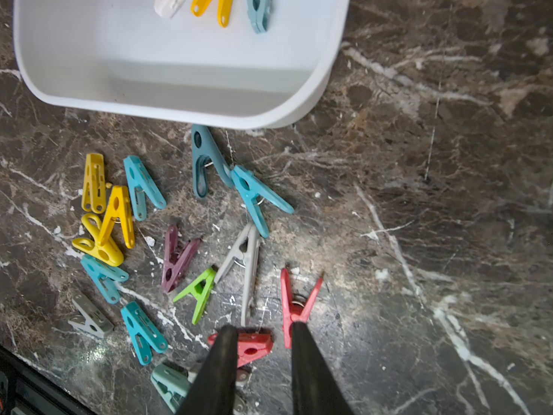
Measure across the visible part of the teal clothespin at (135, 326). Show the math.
True span ~ 4.8 cm
Edges: (122, 309), (151, 348)
Span in the image = sqrt((151 - 122)**2 + (348 - 309)**2) = 49 px
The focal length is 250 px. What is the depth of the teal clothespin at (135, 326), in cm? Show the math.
Distance = focal length * true span / span in the image = 250 * 4.8 / 49 = 24.5 cm
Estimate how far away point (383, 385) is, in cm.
18.1
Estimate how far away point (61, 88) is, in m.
0.203
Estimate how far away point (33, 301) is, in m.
0.311
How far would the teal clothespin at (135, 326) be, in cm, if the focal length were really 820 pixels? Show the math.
Distance = focal length * true span / span in the image = 820 * 4.8 / 49 = 80.3 cm
